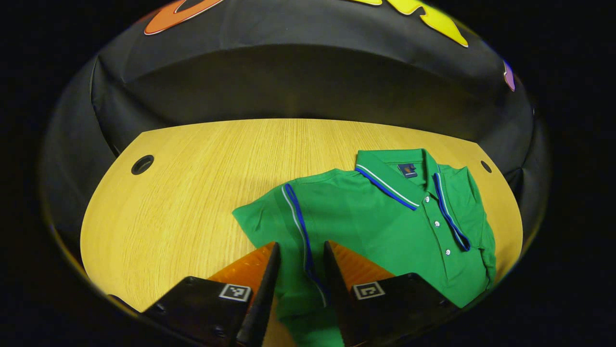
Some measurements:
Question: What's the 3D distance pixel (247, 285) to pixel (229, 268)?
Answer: 2.3 cm

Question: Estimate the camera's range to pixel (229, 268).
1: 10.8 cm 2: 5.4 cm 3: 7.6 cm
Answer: 3

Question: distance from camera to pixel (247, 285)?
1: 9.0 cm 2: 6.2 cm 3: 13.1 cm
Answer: 2

